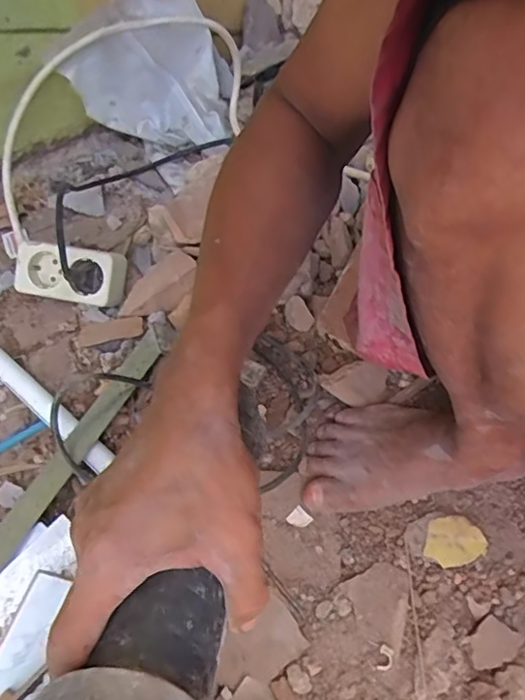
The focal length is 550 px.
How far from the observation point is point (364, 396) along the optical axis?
545 millimetres

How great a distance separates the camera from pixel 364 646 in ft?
1.455

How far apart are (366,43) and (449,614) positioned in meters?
0.431

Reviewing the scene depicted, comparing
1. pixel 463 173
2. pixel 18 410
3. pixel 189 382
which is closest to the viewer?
pixel 463 173

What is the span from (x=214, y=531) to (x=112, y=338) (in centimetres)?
37.1

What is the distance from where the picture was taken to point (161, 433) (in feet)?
0.846

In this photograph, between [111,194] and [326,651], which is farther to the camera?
[111,194]

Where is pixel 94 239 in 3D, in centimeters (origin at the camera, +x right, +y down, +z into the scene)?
(-19.8, -13.0, 65.9)

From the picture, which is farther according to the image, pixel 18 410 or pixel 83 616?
pixel 18 410

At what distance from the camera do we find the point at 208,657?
233 millimetres

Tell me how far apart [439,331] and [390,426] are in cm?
24.5

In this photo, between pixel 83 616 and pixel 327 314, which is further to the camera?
pixel 327 314

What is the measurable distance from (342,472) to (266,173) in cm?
28.8

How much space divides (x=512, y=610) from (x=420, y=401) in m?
0.194

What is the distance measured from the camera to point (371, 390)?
54.8 cm

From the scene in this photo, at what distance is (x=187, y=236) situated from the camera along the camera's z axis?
60.8 cm

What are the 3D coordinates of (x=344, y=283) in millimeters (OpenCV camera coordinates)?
(87, -70, 582)

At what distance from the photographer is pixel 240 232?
0.310 metres

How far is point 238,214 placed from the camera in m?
0.313

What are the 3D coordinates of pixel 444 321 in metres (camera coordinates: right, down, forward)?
(0.089, -0.014, 0.270)

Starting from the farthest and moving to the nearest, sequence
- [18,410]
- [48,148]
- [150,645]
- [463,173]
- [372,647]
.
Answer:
[48,148] > [18,410] > [372,647] > [150,645] > [463,173]

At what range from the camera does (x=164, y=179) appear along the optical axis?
0.698 meters

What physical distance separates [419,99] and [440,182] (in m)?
0.028
